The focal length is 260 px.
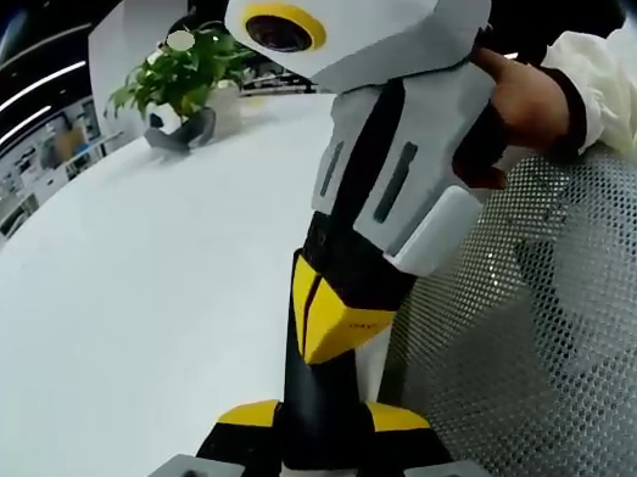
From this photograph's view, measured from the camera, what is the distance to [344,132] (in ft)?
0.328

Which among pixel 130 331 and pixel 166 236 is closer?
pixel 130 331

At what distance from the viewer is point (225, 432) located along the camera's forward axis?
6.6 cm

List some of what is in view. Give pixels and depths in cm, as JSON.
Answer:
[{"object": "white bench", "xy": [143, 278], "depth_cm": 19.5}, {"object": "black remote", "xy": [319, 411], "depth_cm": 9.0}]

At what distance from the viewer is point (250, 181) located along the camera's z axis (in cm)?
33.2

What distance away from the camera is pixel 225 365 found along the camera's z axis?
134 mm

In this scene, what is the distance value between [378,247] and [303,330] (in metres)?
0.057

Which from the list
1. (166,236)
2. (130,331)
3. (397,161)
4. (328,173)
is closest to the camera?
(397,161)

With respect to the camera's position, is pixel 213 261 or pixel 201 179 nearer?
pixel 213 261

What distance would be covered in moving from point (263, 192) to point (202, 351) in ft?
0.671

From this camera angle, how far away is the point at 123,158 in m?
0.606

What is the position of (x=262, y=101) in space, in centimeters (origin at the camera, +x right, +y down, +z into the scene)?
(-17.0, -42.2, 69.4)

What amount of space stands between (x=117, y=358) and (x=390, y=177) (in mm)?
206

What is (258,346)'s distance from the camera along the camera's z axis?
14.6 cm

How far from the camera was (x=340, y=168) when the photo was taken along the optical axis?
3.87 inches

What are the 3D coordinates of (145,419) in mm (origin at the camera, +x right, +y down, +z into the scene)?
(-107, 103, 99)

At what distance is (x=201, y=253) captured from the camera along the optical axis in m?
0.218

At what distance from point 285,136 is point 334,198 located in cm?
45.9
